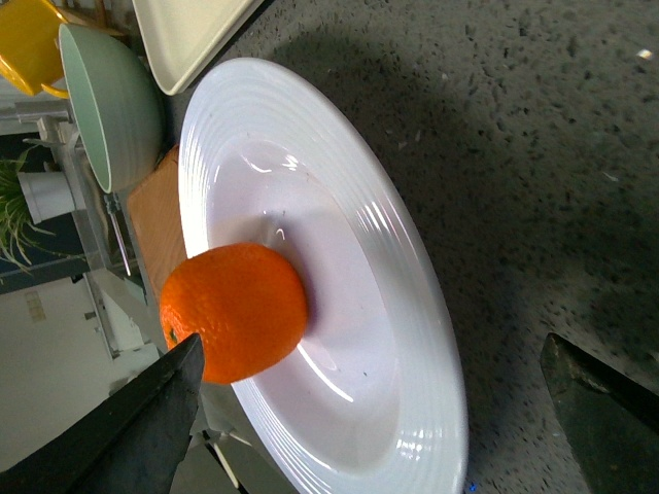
Is the orange at (237, 293) too wide for the robot's fingers, which open to 10 cm? Yes or no?

No

To get to the plate at (360, 412) in this view, which way must the wooden board at (154, 211) slide, left or right?

right

If the robot picked up the wooden board at (154, 211) and set it down at the orange at (237, 293), would the object move farther from the camera or closer to the camera?

closer

Does the wooden board at (154, 211) have to move farther from or closer to the camera to get to the plate at (360, 412)?

closer

